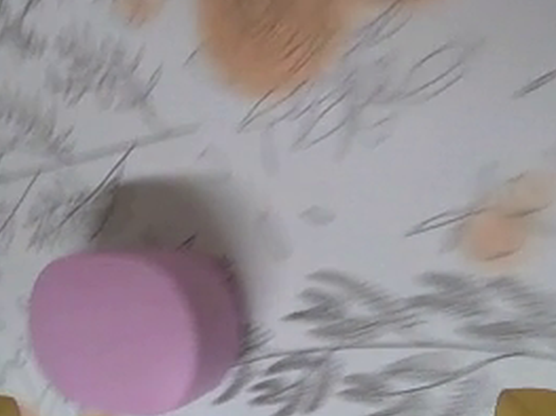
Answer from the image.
Please report the distance between the lens and pixel <195, 311>.

Its depth is about 0.20 meters.

camera-to-pixel <41, 398> minus camera-to-pixel <499, 347>?

About 0.08 meters further away.

Pixel <210, 136> is how far from pixel <195, 311>?

0.05 meters or so.

Next, the distance between pixel <216, 341> and pixel <499, 347>.

0.07 meters or so.

What's the camera's distance to pixel <216, 341>?

0.20 meters.

How far into the scene is pixel <252, 104>, counting from the camera?

Estimated at 0.21 meters.

Could you estimate how far pixel <216, 163> is from the camera?

It's roughly 0.22 meters from the lens.

